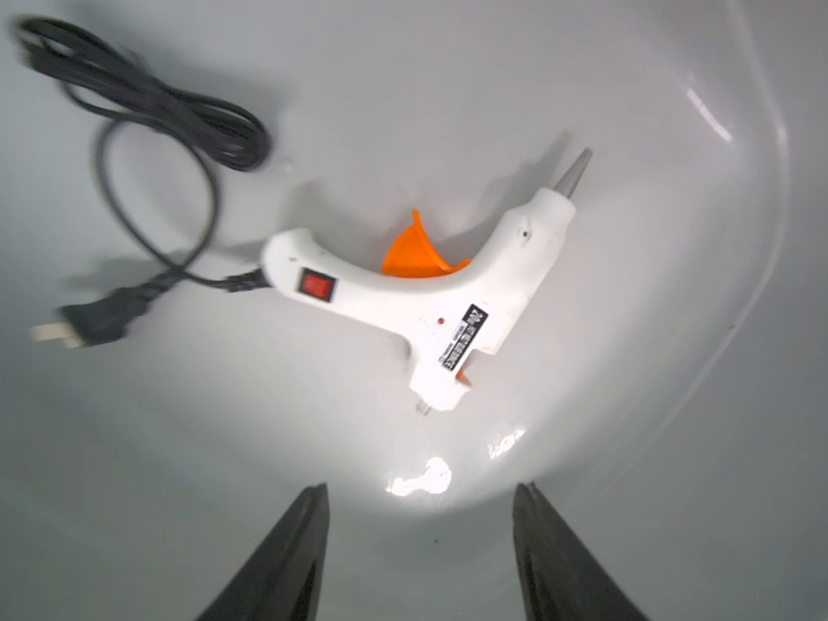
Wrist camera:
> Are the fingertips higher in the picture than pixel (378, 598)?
yes
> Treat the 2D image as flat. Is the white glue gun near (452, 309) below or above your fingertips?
above
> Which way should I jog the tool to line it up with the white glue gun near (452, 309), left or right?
right
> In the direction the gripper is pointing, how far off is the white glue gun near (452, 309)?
about 7.3 centimetres
